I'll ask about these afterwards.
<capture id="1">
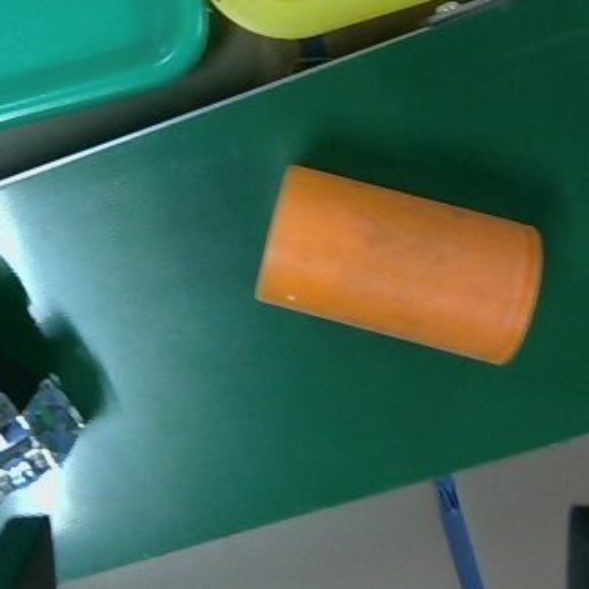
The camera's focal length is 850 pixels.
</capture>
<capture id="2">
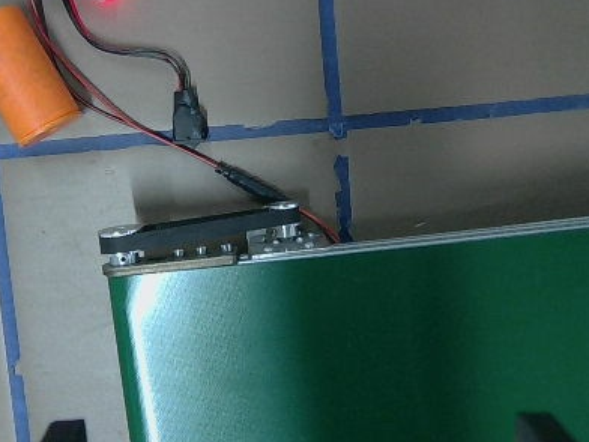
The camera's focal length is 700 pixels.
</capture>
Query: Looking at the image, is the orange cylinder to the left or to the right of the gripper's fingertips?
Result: left
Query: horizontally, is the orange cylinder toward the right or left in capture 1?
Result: right
